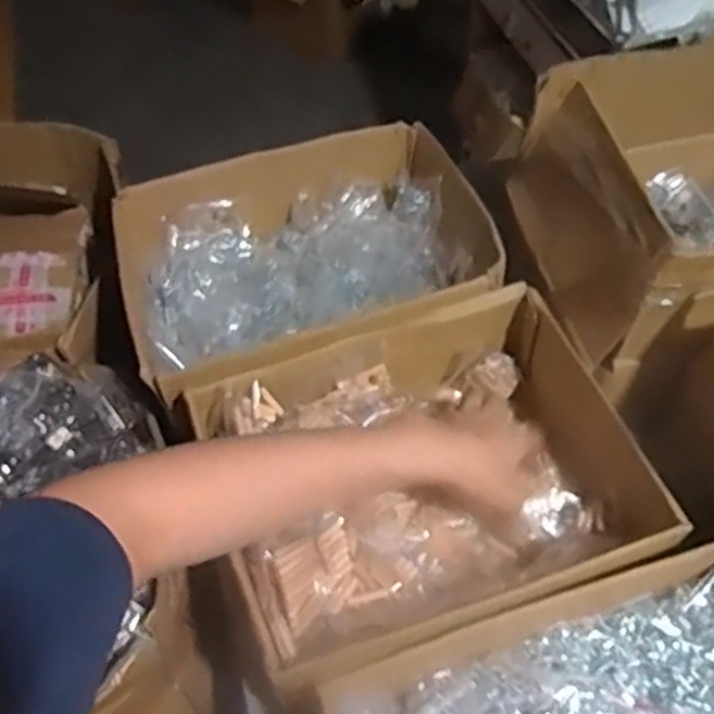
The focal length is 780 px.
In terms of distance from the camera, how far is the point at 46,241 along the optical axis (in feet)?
3.178

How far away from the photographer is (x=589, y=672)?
0.543 meters

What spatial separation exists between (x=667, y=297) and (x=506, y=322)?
0.505ft

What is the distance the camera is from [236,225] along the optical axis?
83.7 cm

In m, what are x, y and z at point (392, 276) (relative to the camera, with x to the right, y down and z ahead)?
(0.037, -0.084, 0.823)

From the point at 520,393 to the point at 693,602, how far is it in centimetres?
23.6

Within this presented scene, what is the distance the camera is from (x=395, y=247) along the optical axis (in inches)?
33.00

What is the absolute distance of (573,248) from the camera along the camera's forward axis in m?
0.663

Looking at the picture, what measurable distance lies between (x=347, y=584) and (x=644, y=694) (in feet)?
0.722

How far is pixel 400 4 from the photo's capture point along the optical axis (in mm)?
2358

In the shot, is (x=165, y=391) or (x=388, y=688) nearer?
(x=388, y=688)

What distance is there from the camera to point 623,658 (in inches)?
21.66

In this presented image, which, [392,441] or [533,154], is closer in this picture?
[392,441]

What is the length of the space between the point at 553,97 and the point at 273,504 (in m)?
0.435

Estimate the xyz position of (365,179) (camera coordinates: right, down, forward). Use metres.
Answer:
(0.009, -0.191, 0.854)

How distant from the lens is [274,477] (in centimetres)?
48.0

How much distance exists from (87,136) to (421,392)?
1.810 ft

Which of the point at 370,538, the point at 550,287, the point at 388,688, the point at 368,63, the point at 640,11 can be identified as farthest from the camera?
the point at 368,63

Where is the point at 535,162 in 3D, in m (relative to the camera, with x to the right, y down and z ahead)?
(0.160, -0.175, 0.719)

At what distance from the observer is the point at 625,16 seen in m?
1.121

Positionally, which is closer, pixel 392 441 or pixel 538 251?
pixel 392 441

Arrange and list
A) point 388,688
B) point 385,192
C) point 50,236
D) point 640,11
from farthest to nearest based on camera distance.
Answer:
point 640,11 > point 50,236 > point 385,192 > point 388,688

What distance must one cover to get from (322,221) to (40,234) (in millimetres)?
375
